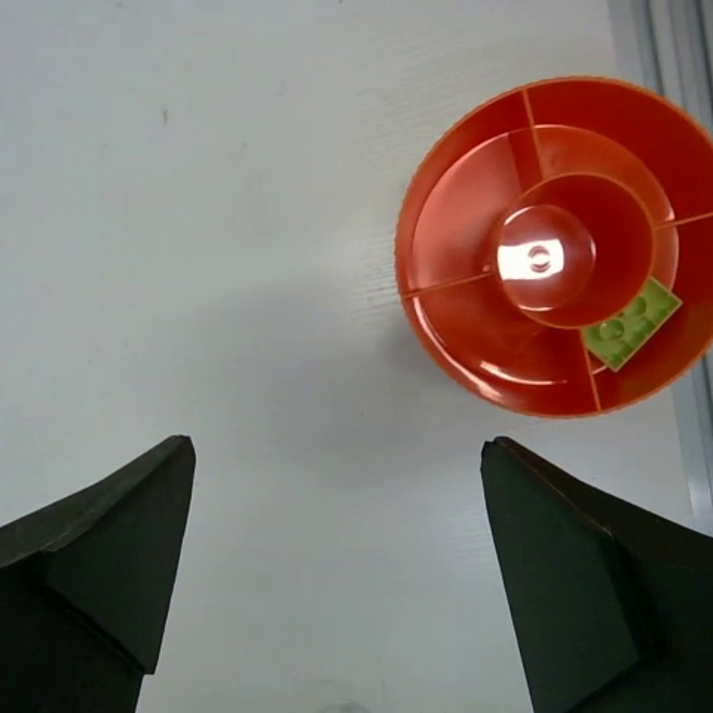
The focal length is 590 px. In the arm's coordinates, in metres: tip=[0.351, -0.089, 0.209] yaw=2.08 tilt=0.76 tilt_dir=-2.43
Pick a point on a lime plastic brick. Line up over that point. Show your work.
Lime plastic brick: pixel (615, 337)
Where the gripper would land: (409, 356)
Error right in the image ≈ 0.108 m
Error up in the image ≈ 0.017 m
Image right, in the arm's axes = (cos(yaw), sin(yaw)) = (cos(2.08), sin(2.08)) = (-0.487, 0.873)
Image up, in the arm's axes = (-sin(yaw), cos(yaw)) = (-0.873, -0.487)
Move = error right × image right + error up × image up = 0.108 × (-0.487, 0.873) + 0.017 × (-0.873, -0.487) = (-0.067, 0.086) m
Goal = tip + move = (0.351, -0.089) + (-0.067, 0.086) = (0.284, -0.003) m
Length of the move = √((-0.067)² + 0.086²) = 0.109 m
Lined up already (within 0.02 m)? 0.109 ≥ 0.02, so no
